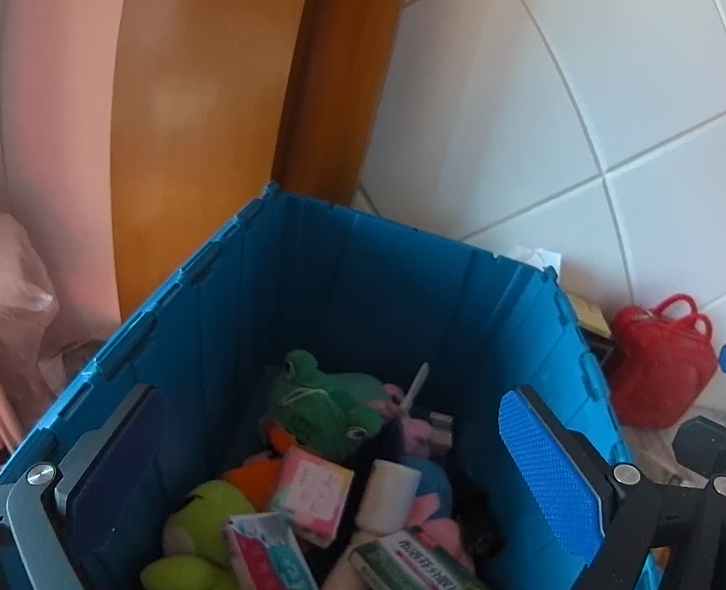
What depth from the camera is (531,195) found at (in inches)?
26.55

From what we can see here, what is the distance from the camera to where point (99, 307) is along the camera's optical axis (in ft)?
3.266

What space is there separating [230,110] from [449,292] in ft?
1.332

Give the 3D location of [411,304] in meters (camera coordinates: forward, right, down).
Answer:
(0.575, 0.070, 0.013)

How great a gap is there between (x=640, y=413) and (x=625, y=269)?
1.021ft

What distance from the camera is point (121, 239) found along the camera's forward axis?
0.657 metres

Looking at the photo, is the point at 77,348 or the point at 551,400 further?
the point at 77,348

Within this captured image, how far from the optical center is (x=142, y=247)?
65.9 cm

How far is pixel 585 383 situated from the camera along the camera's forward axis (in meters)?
0.345

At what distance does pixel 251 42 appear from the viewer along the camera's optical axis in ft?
1.485

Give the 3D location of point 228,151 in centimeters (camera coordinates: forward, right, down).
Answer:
(54.4, -19.6, -21.0)

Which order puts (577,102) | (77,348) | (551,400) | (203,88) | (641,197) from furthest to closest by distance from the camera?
(77,348) > (641,197) > (577,102) > (203,88) > (551,400)

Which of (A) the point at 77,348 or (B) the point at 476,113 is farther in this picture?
(A) the point at 77,348

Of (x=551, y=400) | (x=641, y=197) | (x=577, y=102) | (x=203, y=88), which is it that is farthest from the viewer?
(x=641, y=197)

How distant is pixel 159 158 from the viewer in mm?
561

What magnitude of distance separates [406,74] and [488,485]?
24.47 inches

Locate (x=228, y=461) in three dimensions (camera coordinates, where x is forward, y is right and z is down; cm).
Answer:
(47.3, -17.1, 22.0)

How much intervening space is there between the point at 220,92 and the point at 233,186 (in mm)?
145

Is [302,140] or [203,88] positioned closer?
[203,88]

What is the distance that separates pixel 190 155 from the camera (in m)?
0.554

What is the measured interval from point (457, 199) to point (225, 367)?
49.4 cm

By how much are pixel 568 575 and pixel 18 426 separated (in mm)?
1272

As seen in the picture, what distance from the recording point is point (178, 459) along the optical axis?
33.2cm
